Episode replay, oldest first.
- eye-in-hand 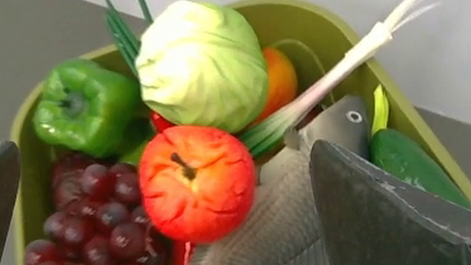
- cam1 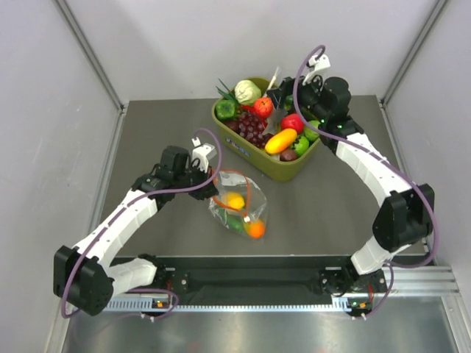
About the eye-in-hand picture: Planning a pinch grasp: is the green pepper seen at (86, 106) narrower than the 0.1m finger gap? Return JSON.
{"answer": true}
